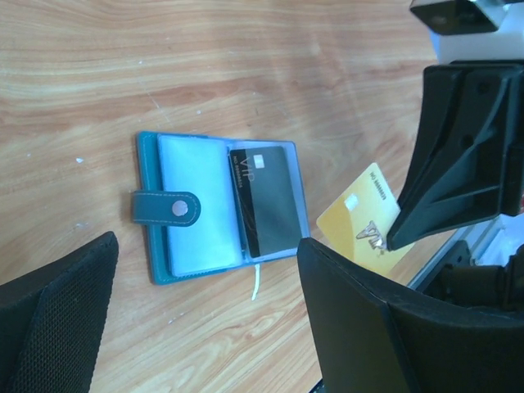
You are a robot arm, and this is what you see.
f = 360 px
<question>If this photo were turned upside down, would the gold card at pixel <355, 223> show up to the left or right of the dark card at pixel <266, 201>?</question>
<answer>Left</answer>
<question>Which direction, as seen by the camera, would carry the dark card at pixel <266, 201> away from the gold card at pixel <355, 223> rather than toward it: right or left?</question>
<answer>Left</answer>
